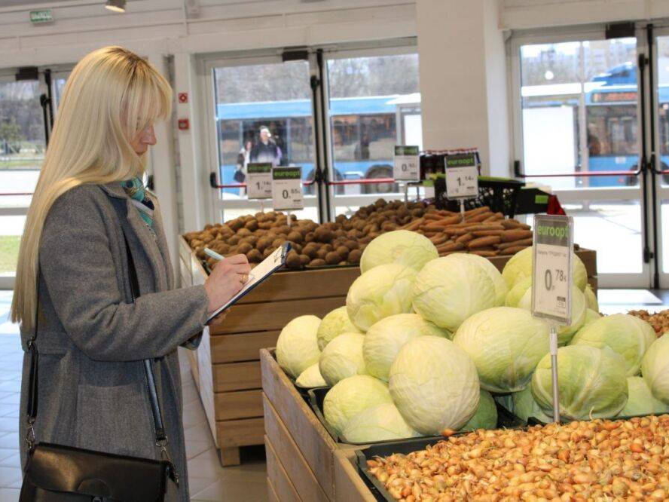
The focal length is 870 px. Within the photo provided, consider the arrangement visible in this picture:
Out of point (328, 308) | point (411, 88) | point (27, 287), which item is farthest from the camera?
point (411, 88)

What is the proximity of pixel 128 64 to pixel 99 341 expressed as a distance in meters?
0.59

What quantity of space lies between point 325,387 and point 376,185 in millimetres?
7505

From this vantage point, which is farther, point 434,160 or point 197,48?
point 197,48

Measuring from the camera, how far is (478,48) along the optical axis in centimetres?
752

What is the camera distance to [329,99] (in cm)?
978

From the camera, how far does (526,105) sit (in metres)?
9.08

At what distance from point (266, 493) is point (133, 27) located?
7.34 m

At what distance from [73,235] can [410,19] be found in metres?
7.79

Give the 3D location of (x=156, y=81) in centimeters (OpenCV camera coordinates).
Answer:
(-39, -38, 192)

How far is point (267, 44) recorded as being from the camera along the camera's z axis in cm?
947

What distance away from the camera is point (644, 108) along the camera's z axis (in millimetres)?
8671

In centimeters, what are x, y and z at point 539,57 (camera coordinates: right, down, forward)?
(213, -200, 898)

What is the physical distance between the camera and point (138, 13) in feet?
32.8

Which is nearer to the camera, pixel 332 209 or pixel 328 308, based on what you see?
pixel 328 308

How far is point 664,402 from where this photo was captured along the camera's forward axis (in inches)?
80.7

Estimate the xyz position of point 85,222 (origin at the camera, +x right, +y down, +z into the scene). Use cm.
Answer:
(-52, -6, 180)

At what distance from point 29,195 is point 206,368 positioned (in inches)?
277

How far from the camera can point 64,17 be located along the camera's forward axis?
10.2 m

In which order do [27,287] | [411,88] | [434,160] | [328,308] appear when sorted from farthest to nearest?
[411,88] > [434,160] > [328,308] > [27,287]

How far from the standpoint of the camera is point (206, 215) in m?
10.2

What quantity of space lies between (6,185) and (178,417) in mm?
9737

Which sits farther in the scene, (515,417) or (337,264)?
(337,264)
